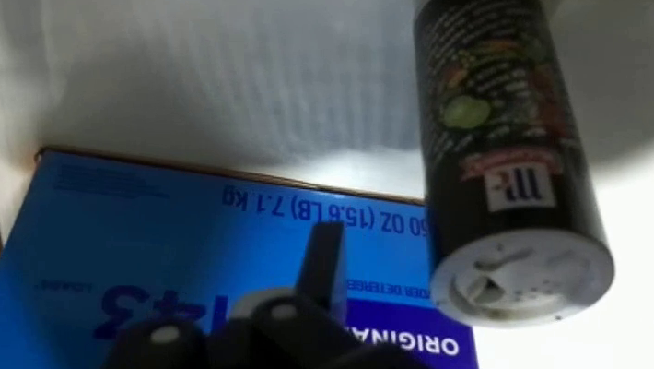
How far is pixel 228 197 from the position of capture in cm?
25.0

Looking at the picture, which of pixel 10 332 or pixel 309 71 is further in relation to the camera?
pixel 309 71

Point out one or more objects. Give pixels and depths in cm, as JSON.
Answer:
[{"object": "can", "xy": [507, 113], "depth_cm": 15.4}, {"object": "white washing machine", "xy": [170, 41], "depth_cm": 21.3}]

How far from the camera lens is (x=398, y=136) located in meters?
0.243

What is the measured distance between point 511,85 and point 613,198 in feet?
0.446

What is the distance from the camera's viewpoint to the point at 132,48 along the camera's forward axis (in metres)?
0.216

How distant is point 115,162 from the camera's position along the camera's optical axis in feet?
0.818

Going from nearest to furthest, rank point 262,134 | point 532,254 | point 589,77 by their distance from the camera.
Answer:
point 532,254
point 589,77
point 262,134

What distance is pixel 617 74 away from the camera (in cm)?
21.8

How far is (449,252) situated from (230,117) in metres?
0.119

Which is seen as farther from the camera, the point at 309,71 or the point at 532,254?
the point at 309,71

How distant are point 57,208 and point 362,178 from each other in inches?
4.16

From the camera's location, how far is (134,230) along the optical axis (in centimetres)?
23.2

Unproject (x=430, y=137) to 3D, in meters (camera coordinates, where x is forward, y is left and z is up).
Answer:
(0.167, -0.026, 0.012)

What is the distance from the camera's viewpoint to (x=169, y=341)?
0.361 ft

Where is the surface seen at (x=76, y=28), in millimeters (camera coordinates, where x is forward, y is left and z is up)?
(211, 74, 47)

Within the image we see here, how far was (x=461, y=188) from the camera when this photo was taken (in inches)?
5.77

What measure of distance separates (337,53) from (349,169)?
5.6 cm
